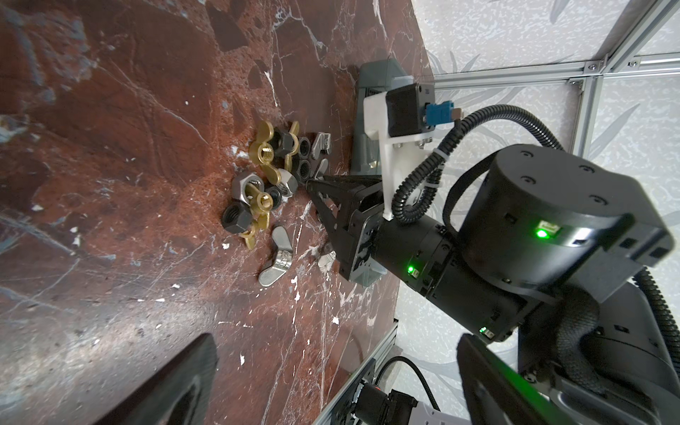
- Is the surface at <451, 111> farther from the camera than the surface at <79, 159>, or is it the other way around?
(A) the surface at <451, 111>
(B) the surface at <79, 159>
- (A)
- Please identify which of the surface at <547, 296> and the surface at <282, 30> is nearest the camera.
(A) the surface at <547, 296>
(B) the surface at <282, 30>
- (A)
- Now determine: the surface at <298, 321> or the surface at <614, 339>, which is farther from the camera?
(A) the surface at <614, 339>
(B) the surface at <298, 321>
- (B)
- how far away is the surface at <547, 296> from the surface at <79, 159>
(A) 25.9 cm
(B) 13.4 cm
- (A)
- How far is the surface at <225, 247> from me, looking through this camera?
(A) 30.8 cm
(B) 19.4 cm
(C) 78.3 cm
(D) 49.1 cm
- (B)
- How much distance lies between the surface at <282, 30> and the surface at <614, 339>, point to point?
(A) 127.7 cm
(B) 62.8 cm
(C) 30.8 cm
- (C)
